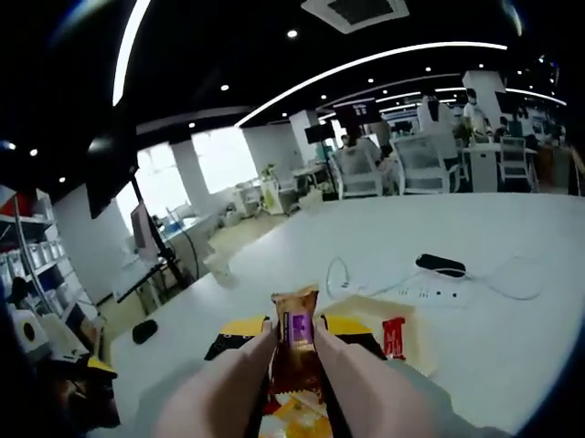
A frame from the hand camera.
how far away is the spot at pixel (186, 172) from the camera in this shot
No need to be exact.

about 4.12 m

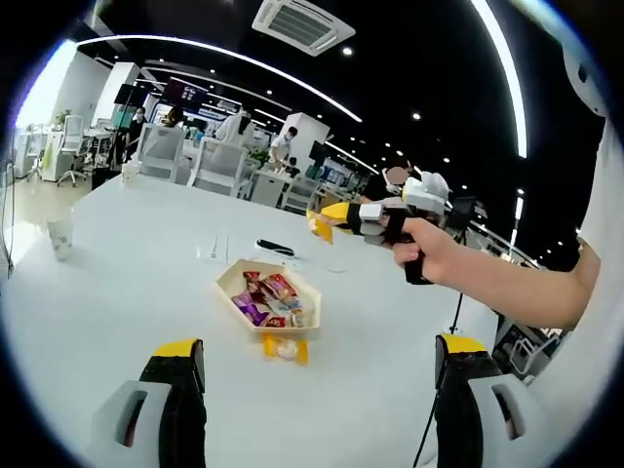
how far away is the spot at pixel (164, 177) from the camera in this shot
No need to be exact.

about 1.48 m

